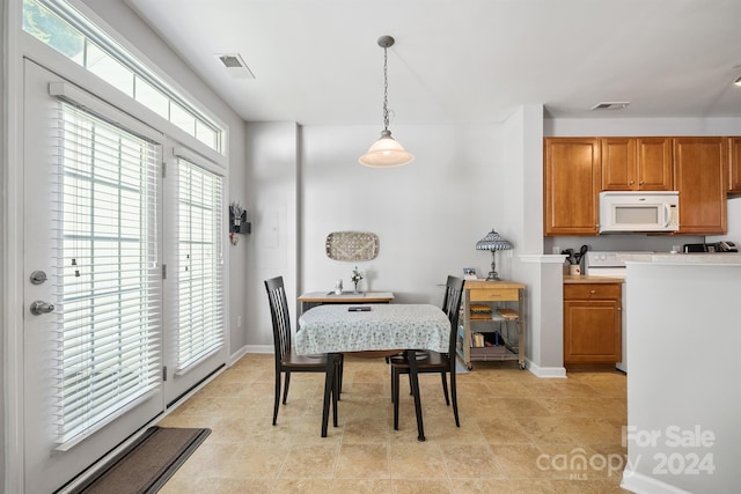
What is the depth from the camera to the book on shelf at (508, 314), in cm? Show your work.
Edge pixels: (498, 314), (518, 314)
True size across the view ≈ 21.5 cm
Size in pixels = 518 - 498 = 20 px
Focal length ≈ 330 px
Distance from the camera = focal length · true size / size in pixels = 330 · 21.5 / 20 = 354.8 cm
